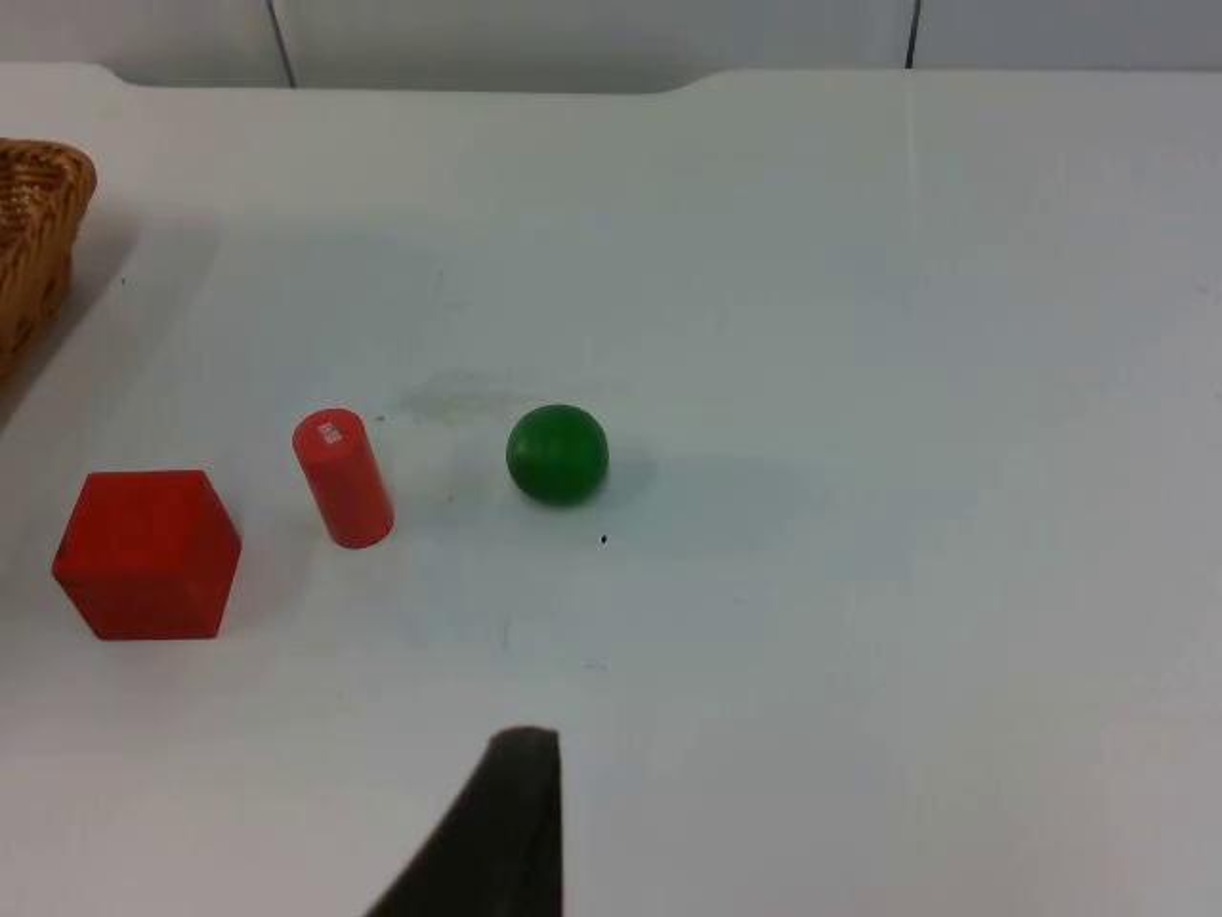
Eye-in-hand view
### If a vertical line is drawn on the image halfway between the red cylinder at x=333, y=449 and the red cube at x=146, y=558, is the red cylinder at x=333, y=449 to its left or right?
1: right 2: left
1

### To get the red cylinder at x=333, y=449 more centred, should the arm rotate the camera a bit left?
1: yes 2: no
1

